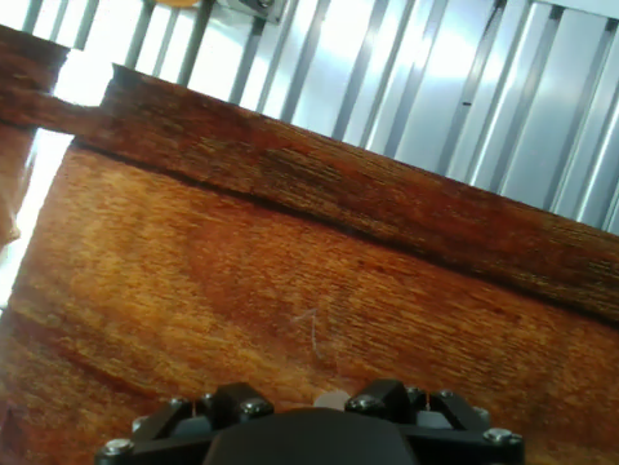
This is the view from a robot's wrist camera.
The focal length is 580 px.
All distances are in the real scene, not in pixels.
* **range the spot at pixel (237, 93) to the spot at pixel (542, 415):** 323 mm
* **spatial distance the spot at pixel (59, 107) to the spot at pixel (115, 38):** 66 mm
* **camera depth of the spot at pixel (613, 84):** 415 mm
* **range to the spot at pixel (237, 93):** 429 mm
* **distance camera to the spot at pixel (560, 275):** 419 mm
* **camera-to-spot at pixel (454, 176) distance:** 423 mm
